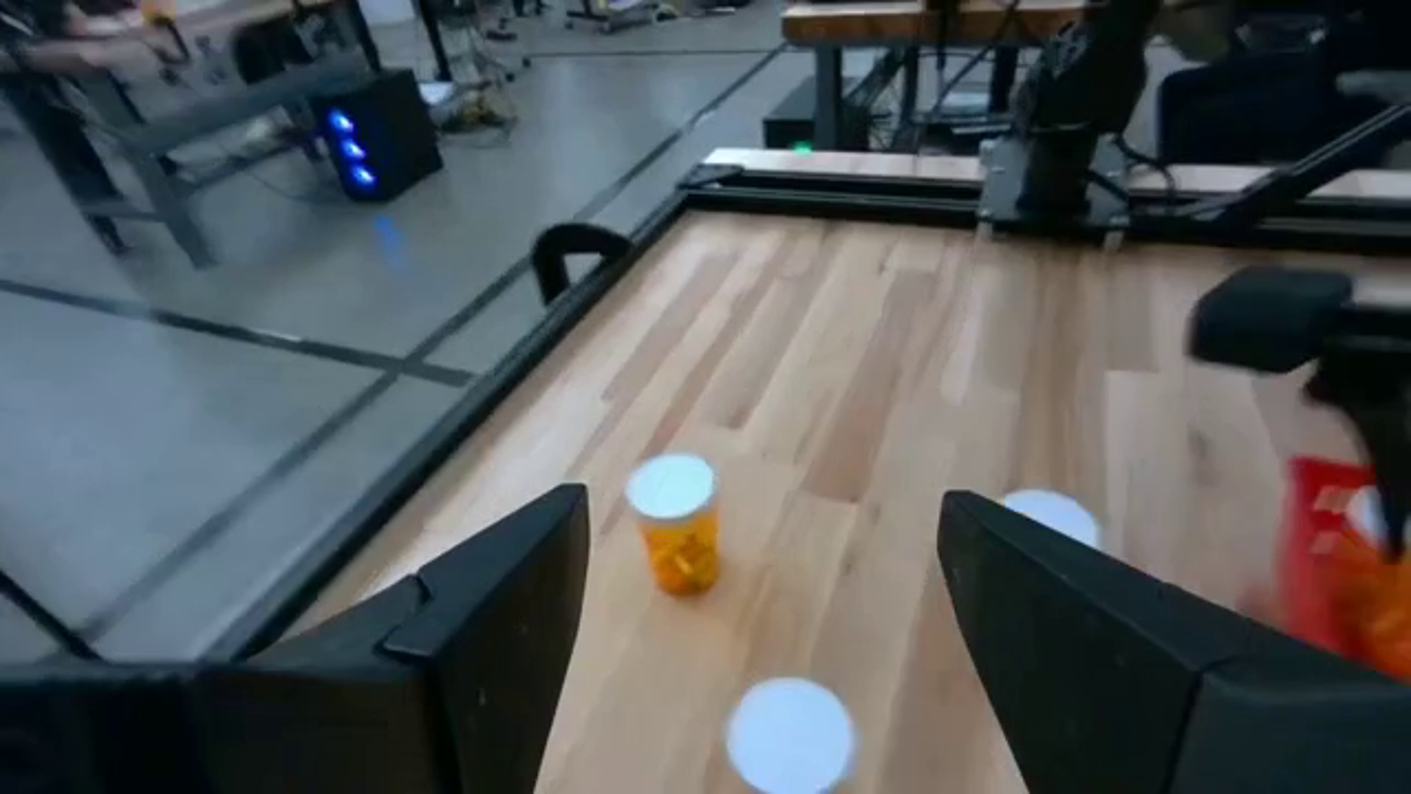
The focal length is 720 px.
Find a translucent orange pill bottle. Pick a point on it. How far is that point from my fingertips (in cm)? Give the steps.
Where the fingertips would meet: at (776, 527), depth ≈ 11.0 cm
Translucent orange pill bottle: at (673, 481), depth ≈ 35.7 cm
Forward = object depth − fingertip depth = 35.7 − 11.0 = 24.7 cm
Right of the fingertips ≈ -2.9 cm
Down from the fingertips ≈ 2.0 cm
Straight-line distance = √(forward² + right² + down²) = √(24.7² + (-2.9)² + 2.0²) = 24.9 cm
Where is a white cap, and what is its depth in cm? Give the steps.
Pixel: (790, 739)
Edges: (726, 735), (854, 735)
Size in the image = 854 − 726 = 128 px
True size ≈ 4.5 cm
Depth = focal length × true size ÷ size in the image = 720 × 4.5 ÷ 128 = 25.3 cm
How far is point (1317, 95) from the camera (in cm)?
159.5
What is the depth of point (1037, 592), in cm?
8.1
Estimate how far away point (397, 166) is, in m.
3.29
